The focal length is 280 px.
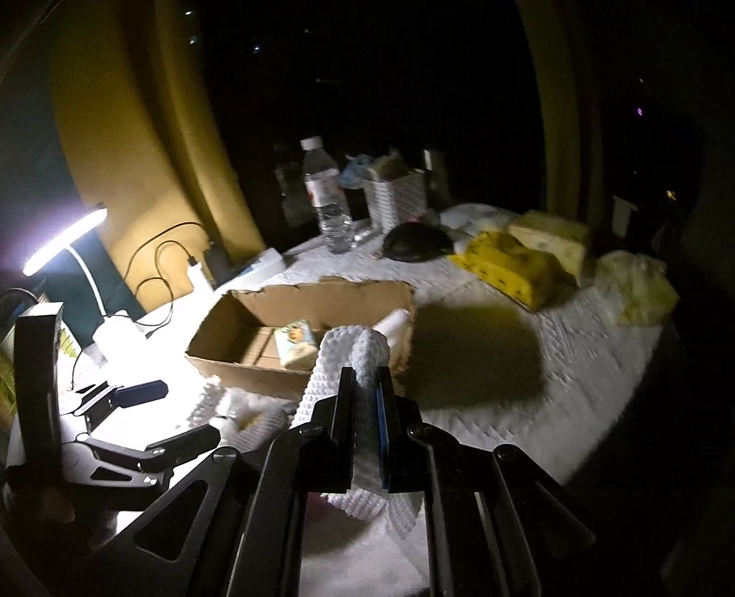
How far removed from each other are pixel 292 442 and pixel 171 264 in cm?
54.1

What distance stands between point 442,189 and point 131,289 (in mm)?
698

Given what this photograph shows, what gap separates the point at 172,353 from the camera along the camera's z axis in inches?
15.34

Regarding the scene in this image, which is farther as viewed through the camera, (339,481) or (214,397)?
(214,397)

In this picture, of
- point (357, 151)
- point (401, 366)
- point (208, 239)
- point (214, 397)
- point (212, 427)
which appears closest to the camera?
point (212, 427)

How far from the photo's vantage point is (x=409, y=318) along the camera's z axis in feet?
0.873

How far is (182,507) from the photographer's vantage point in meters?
0.045

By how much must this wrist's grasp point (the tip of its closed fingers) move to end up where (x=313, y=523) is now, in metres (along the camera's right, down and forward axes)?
(-0.044, 0.153, 0.053)

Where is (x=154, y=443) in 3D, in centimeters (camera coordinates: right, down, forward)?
(-12.5, 8.5, 11.7)

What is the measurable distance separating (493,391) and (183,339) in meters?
0.472

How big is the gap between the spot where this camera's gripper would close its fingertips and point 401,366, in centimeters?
9.8

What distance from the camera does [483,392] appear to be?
0.254m

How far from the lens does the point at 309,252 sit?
570 mm

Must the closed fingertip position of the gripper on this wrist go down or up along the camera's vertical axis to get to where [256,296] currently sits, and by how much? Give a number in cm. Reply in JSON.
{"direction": "up", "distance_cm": 4.1}

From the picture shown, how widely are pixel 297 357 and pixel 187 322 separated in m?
0.295

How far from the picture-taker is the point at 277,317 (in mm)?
381

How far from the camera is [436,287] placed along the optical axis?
1.305 ft

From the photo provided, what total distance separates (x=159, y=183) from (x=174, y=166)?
1.53 inches

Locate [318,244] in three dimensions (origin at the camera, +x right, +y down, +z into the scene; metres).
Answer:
(-0.096, -0.117, 0.584)

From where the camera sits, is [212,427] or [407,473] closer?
[407,473]

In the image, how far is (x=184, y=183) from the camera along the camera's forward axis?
0.399 m

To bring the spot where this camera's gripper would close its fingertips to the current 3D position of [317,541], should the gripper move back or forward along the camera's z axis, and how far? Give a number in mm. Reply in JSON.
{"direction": "forward", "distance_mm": 39}

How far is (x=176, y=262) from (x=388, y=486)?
56.0 centimetres

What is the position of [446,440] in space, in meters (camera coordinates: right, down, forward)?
(0.024, 0.041, 0.074)

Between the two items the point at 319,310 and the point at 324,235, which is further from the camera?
the point at 324,235

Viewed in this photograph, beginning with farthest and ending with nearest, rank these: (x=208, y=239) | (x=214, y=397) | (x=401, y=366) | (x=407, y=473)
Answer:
(x=208, y=239), (x=214, y=397), (x=401, y=366), (x=407, y=473)

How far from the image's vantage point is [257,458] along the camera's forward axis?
0.227ft
